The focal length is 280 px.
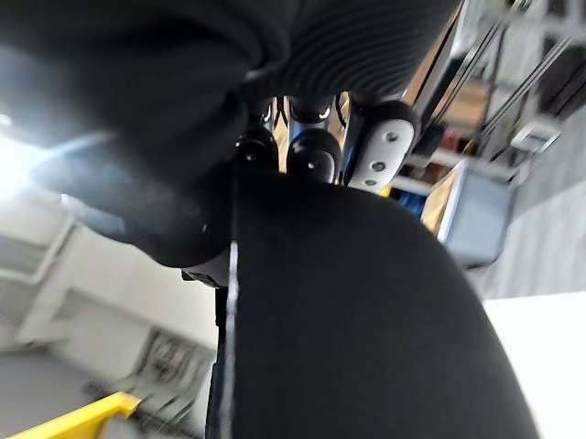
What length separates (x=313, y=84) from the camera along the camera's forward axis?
64 millimetres

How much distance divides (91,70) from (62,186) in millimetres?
28

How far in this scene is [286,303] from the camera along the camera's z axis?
0.051 metres

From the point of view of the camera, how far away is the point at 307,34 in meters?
0.052

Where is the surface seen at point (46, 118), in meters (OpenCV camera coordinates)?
(-0.040, -0.019, 0.046)

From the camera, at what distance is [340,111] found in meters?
0.119

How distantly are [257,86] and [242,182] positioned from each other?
0.073 ft

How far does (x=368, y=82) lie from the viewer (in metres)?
0.066

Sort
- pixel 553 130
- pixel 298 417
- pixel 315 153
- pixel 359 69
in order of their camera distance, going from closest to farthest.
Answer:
pixel 298 417 → pixel 359 69 → pixel 315 153 → pixel 553 130

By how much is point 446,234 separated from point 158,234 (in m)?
1.498

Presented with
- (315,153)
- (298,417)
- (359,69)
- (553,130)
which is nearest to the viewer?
(298,417)

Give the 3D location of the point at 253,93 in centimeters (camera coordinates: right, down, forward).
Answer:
(-0.7, -3.1, 6.1)

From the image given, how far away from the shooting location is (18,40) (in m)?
0.036

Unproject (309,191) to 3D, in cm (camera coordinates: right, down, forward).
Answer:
(0.6, -1.0, 7.2)

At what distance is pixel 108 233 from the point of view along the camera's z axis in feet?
0.220

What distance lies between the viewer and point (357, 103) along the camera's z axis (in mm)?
78

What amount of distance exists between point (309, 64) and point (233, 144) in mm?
24

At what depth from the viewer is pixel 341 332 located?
4.9 centimetres

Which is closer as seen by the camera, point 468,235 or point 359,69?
point 359,69

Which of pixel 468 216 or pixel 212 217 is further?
pixel 468 216

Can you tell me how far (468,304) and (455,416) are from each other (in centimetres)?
2.3

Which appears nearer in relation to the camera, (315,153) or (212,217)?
(212,217)
